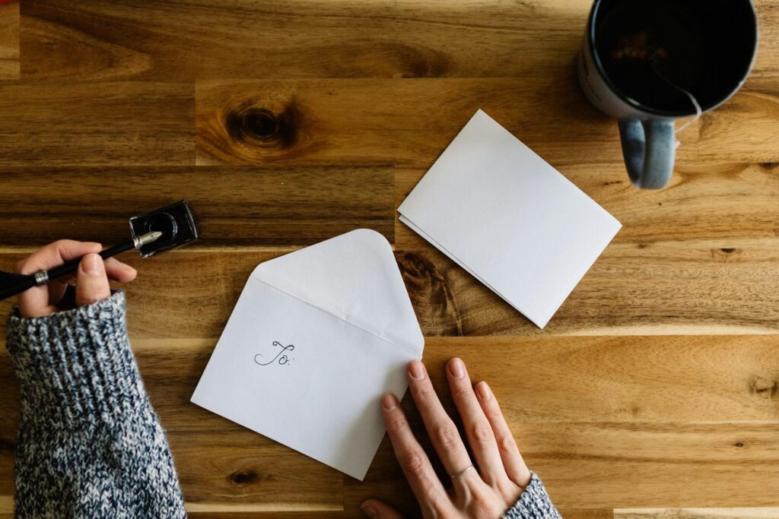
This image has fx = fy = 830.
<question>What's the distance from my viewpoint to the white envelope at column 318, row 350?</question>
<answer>57.9cm</answer>
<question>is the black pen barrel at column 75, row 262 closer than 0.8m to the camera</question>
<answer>yes</answer>
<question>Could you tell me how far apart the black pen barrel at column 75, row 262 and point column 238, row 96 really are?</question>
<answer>15.6cm</answer>
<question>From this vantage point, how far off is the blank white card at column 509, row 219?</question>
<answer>57.8cm</answer>
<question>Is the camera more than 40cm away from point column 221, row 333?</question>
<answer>yes</answer>
